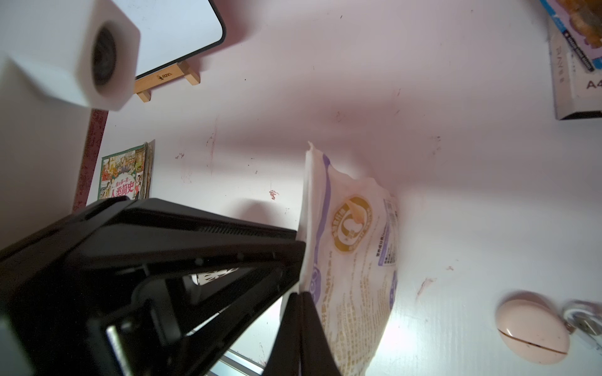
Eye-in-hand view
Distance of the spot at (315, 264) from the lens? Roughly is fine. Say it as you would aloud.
One hundred six millimetres
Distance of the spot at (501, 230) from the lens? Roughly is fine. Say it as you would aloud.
Two hundred thirty-one millimetres
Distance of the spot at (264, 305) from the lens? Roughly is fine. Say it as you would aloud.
Ninety-two millimetres
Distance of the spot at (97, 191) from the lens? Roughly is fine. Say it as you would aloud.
Five hundred twenty-eight millimetres
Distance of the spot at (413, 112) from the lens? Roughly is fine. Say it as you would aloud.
Two hundred eighty-two millimetres
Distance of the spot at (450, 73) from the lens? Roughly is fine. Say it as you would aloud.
Two hundred seventy-three millimetres
